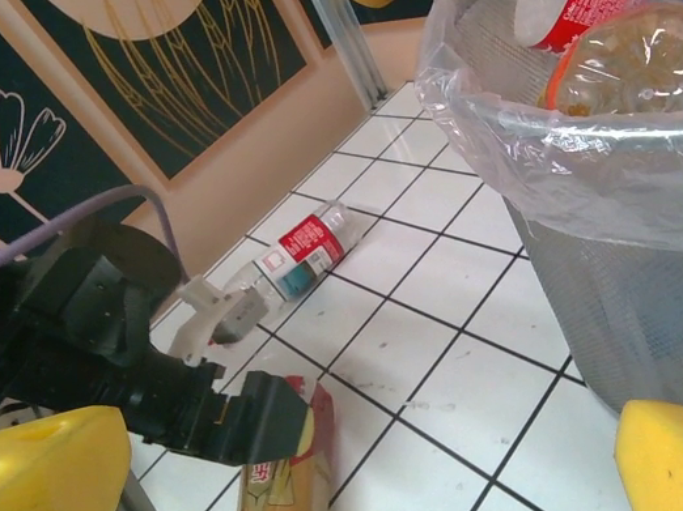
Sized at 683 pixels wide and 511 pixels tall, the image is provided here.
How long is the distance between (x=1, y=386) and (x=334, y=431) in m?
0.265

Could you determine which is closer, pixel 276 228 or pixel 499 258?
pixel 499 258

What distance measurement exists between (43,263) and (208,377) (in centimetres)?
12.8

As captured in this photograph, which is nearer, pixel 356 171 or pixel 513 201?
pixel 513 201

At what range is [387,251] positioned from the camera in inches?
23.86

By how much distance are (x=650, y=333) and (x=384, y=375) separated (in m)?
0.273

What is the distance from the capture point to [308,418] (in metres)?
0.375

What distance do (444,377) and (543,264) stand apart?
0.635ft

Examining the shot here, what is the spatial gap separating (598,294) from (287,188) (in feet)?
2.076

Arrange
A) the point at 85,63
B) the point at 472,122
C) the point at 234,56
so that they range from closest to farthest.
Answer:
1. the point at 472,122
2. the point at 85,63
3. the point at 234,56

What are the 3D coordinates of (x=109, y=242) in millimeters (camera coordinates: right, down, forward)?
(-133, -8, 300)

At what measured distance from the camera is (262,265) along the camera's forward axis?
589mm

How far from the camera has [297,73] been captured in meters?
0.865

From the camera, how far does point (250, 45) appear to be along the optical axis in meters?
0.799

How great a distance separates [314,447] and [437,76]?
302 millimetres

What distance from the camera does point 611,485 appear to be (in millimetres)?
338

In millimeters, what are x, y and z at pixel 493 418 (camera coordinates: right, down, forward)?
(121, 129, 407)

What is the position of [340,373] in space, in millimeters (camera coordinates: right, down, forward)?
(0, 115, 512)

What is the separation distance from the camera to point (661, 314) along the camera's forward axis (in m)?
0.230

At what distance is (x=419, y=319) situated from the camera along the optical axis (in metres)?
0.512

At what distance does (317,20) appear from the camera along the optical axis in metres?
0.862

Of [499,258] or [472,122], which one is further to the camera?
[499,258]

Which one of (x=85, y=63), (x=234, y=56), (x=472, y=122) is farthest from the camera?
(x=234, y=56)
